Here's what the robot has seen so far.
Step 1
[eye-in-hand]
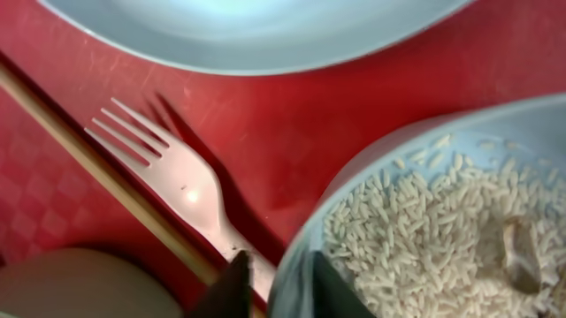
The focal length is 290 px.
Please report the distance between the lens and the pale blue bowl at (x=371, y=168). 0.089 meters
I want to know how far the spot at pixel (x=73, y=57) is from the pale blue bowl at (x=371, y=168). 0.115 meters
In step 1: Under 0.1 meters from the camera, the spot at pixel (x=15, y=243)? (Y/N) N
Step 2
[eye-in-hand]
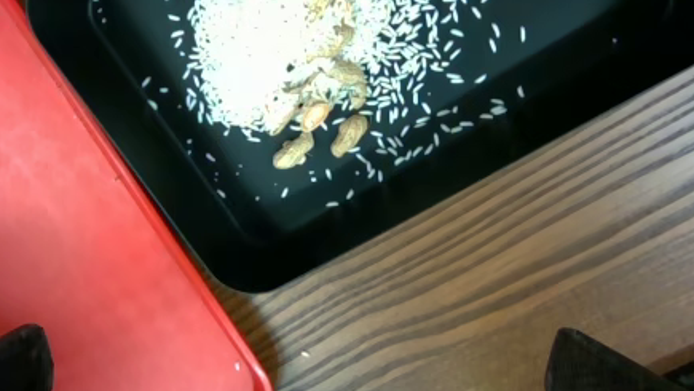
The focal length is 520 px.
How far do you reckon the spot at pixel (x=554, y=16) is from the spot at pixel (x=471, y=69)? 0.045 meters
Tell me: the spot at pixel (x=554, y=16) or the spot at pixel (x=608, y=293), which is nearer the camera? the spot at pixel (x=554, y=16)
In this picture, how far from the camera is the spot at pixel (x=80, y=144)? 0.276 meters
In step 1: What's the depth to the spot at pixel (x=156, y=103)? 0.107 meters
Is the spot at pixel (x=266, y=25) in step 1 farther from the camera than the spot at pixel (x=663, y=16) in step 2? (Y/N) N
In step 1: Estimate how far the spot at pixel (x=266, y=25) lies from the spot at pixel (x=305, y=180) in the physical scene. 0.055 meters
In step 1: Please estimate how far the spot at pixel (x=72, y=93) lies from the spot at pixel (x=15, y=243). 0.090 meters
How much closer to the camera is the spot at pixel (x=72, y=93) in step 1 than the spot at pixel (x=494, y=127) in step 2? 0.162 meters
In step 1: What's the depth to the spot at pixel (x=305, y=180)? 0.108 meters
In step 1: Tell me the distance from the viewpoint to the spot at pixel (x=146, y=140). 0.106 meters
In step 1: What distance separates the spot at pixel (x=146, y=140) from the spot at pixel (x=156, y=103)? 0.014 meters
